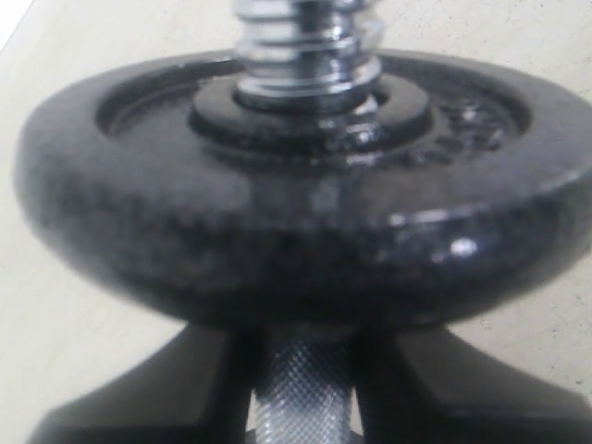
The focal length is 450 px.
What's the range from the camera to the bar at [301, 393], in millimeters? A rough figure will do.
96 mm
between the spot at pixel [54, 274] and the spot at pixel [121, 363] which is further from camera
the spot at pixel [54, 274]
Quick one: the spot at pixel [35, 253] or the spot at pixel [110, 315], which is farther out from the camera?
the spot at pixel [35, 253]
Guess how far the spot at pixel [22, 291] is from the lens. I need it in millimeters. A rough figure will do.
383 mm
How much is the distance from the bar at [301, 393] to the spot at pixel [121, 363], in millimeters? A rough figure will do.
248 mm
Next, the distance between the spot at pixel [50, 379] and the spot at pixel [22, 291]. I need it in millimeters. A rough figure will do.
86 mm
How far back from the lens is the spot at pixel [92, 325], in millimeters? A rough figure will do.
328 mm
